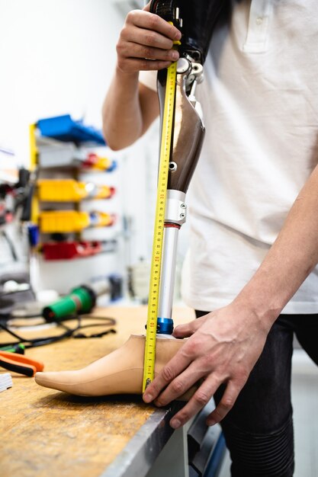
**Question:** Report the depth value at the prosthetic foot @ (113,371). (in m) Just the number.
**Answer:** 0.95

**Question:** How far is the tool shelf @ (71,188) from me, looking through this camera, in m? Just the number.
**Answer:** 2.22

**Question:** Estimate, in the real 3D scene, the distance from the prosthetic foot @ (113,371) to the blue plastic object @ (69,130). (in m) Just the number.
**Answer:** 1.35

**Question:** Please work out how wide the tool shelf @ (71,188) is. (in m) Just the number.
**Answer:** 0.30

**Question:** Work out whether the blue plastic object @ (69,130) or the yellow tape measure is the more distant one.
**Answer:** blue plastic object

